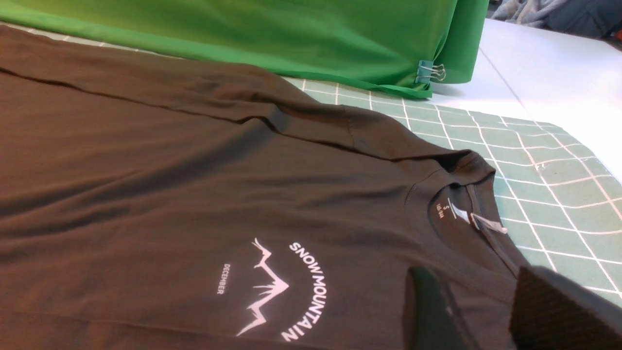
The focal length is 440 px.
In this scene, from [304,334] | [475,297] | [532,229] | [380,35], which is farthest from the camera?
[380,35]

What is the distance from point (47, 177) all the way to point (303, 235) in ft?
0.70

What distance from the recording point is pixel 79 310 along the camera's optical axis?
0.27 meters

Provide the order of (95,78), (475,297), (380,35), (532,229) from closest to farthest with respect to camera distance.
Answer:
(475,297) < (532,229) < (95,78) < (380,35)

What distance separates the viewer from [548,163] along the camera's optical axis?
0.53 metres

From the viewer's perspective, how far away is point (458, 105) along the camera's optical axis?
652 millimetres

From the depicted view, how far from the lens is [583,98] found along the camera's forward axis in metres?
0.75

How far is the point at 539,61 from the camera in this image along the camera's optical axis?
91.3 centimetres

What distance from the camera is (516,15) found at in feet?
4.30

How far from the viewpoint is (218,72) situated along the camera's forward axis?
22.45 inches

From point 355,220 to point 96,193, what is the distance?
211mm

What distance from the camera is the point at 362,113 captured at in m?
0.52

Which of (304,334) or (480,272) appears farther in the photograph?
(480,272)

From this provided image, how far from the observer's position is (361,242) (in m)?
0.36

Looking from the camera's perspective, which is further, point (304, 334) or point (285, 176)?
point (285, 176)

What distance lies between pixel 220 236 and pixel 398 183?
18.6cm

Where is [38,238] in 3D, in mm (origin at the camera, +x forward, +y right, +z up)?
(306, -195, -38)

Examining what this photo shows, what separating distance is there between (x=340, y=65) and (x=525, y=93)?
323mm

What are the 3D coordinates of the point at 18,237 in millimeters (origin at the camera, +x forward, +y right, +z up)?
(305, -208, -38)

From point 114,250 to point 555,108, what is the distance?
0.66m

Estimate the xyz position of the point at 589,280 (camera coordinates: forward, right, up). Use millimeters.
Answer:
(370, 224, -81)

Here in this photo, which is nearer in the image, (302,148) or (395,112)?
(302,148)

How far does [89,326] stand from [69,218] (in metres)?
0.10
